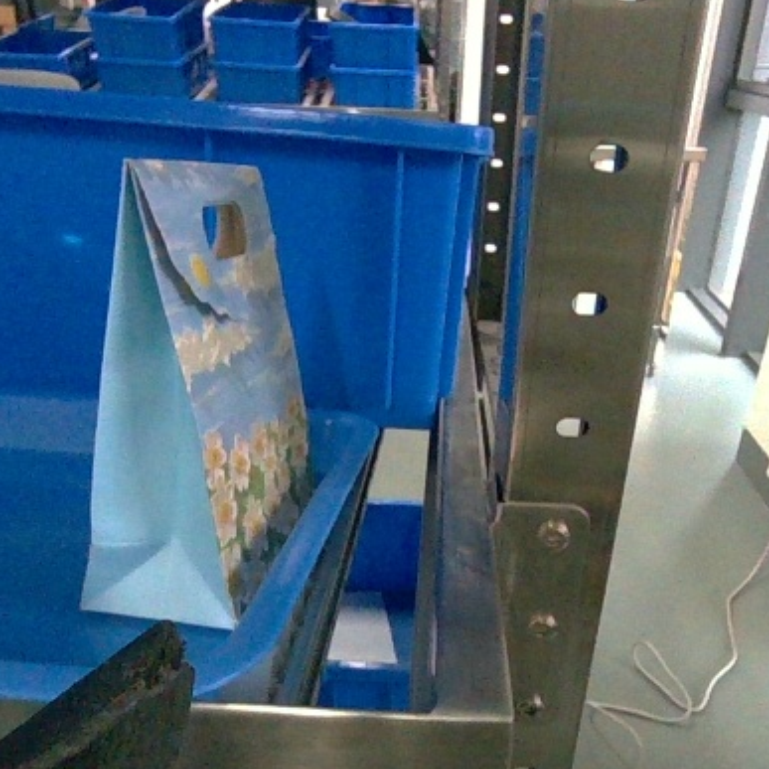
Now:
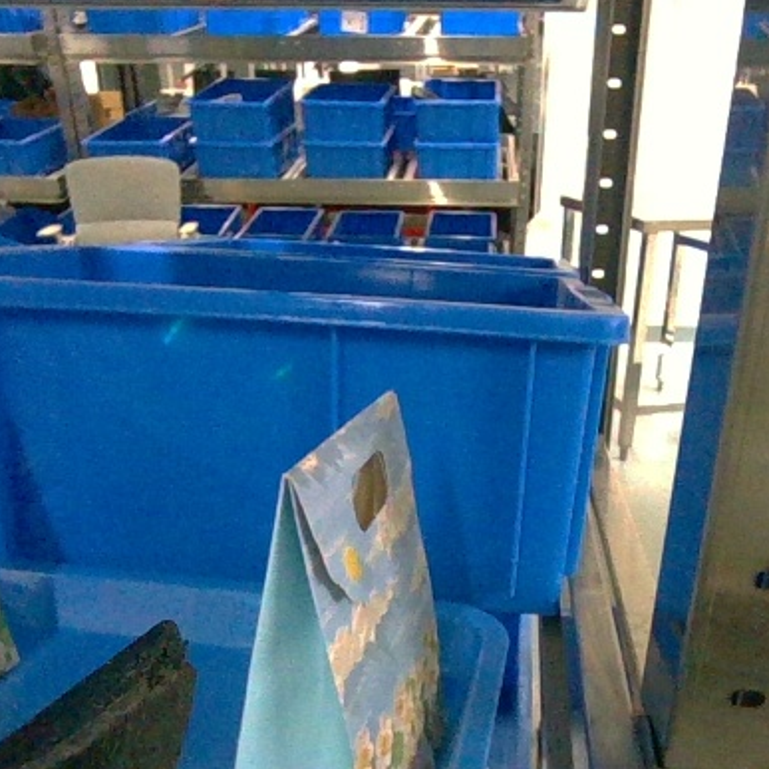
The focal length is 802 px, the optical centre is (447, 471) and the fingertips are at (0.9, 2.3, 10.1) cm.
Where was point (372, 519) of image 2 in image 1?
[228, 257]
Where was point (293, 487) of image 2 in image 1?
[135, 173]
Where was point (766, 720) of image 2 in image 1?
[591, 448]
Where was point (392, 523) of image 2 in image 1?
[251, 275]
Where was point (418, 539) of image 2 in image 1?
[284, 315]
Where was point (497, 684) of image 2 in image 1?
[363, 457]
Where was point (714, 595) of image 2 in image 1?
[538, 320]
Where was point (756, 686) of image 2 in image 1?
[581, 414]
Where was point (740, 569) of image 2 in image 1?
[559, 293]
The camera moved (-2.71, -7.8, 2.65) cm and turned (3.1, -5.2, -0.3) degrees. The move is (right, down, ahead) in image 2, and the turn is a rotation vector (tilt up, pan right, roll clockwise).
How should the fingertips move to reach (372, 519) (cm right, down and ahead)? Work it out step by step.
In image 1: (228, 257)
Lens distortion: small
With the camera's turn undone = (228, 257) rotated by (-3.1, 5.2, 0.3) degrees = (308, 306)
Disparity in y = 306 - 519 = -213 px
Pixels from centre = 306 - 471 = -165 px
Depth = (focal length × move down - pixels from centre × move ahead) / disparity = (802 × (-7.8) - (-165) × 2.65) / (-213) = (-6255.6 - (-437.25)) / (-213) = -5818.35 / (-213) = 27.3 cm
Right of the camera = (x - centre x) × depth / focal length = (372 - 447) × 27.3 / 802 = -2.6 cm
Down from the camera = (y - centre y) × depth / focal length = (519 - 471) × 27.3 / 802 = 1.6 cm
From the fingertips = (right, down, depth) - fingertips = (-2.6, 1.6, 27.3) - (0.9, 2.3, 10.1) = (-3.5, -0.7, 17.2) cm
Is that point where the fingertips would close? no
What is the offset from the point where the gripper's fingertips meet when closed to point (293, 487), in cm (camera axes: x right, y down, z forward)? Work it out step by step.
In image 1: (135, 173)
Lens distortion: small
With the camera's turn undone = (135, 173) rotated by (-3.1, 5.2, 0.3) degrees = (222, 228)
Disparity in y = 228 - 487 = -259 px
Pixels from centre = 228 - 471 = -243 px
Depth = (focal length × move down - pixels from centre × move ahead) / disparity = (802 × (-7.8) - (-243) × 2.65) / (-259) = (-6255.6 - (-643.95)) / (-259) = -5611.65 / (-259) = 21.7 cm
Right of the camera = (x - centre x) × depth / focal length = (293 - 447) × 21.7 / 802 = -4.2 cm
Down from the camera = (y - centre y) × depth / focal length = (487 - 471) × 21.7 / 802 = 0.4 cm
From the fingertips = (right, down, depth) - fingertips = (-4.2, 0.4, 21.7) - (0.9, 2.3, 10.1) = (-5.1, -1.9, 11.6) cm
Is that point where the fingertips would close? no
